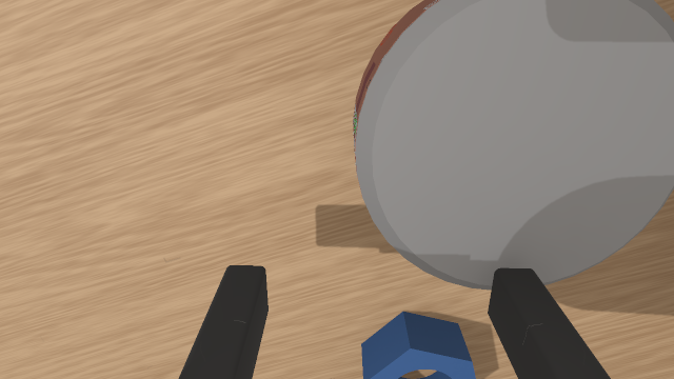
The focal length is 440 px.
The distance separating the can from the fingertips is 0.054 m.
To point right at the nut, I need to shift 0.016 m right and 0.036 m down.
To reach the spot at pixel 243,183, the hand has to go left.
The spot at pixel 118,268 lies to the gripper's left.
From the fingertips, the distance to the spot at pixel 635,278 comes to 0.106 m.
